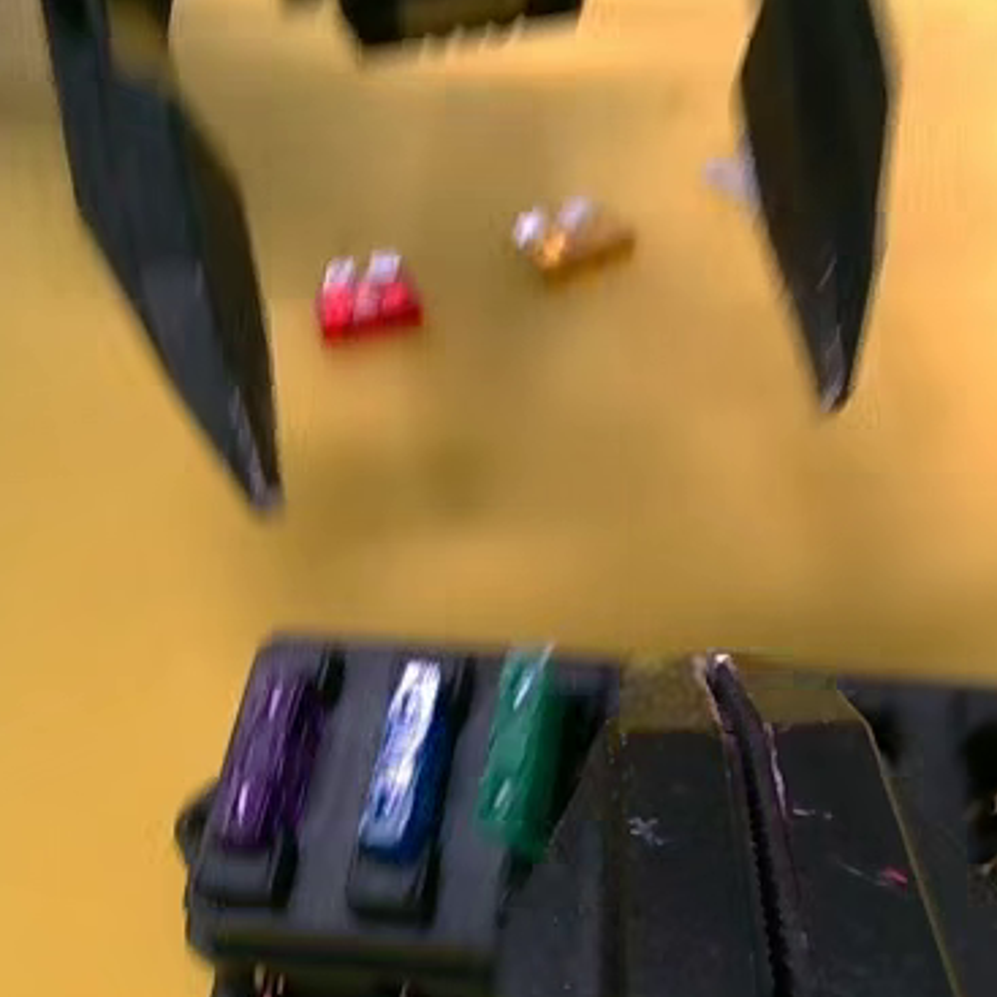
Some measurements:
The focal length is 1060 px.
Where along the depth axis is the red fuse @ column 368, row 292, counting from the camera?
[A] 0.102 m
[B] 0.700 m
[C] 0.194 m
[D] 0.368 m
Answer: C
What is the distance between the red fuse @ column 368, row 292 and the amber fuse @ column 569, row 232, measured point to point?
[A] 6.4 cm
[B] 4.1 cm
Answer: B
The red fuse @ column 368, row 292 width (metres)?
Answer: 0.018 m
